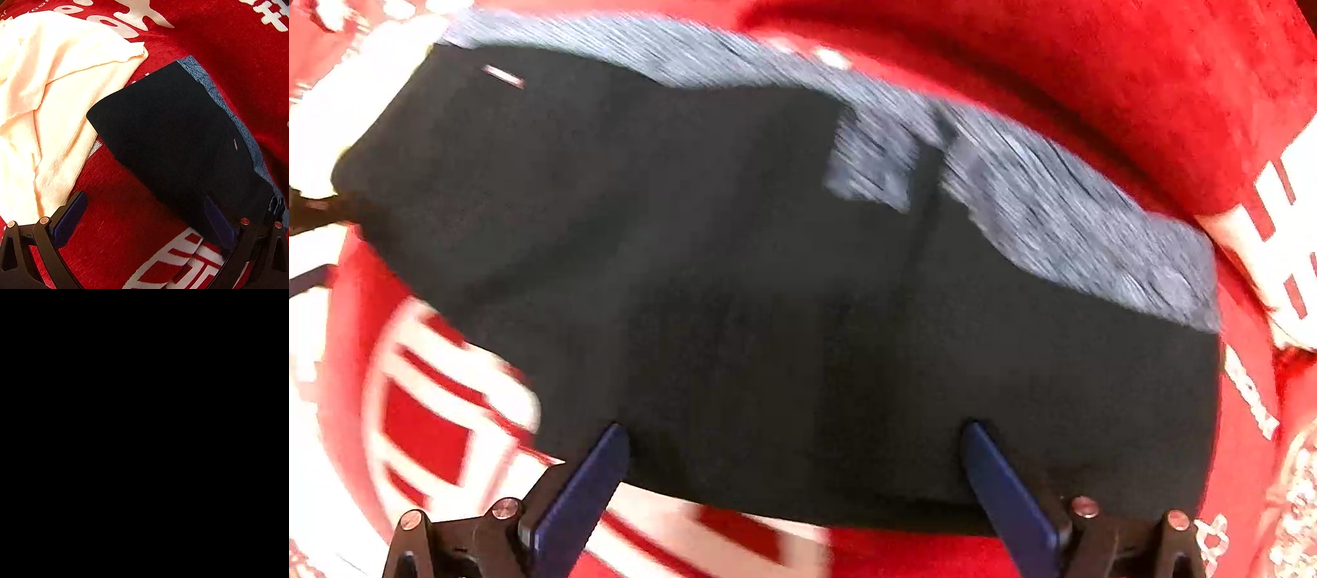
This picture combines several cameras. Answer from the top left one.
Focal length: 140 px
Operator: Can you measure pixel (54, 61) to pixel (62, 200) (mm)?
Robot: 201 millimeters
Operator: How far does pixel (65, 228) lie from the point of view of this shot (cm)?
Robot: 6.8 centimeters
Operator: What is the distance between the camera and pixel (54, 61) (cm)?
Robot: 14.9 centimeters
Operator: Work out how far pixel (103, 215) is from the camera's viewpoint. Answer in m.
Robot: 0.146 meters
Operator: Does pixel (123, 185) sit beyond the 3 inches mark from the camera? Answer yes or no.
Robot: yes
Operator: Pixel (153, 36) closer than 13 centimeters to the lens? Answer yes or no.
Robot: no
